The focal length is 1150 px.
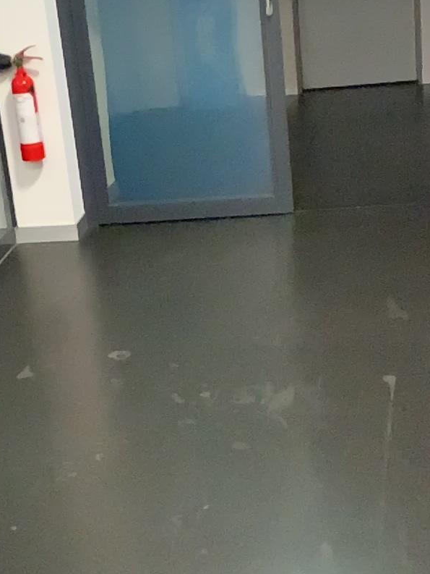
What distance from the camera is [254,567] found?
2.78 metres

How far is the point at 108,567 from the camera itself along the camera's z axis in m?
2.83

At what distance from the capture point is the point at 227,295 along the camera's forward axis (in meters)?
4.56

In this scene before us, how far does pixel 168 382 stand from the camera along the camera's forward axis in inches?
151

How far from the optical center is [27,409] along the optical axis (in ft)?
12.3

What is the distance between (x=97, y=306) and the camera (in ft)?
15.0

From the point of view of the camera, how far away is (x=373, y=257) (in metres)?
4.82

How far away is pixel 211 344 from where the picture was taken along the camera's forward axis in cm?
411
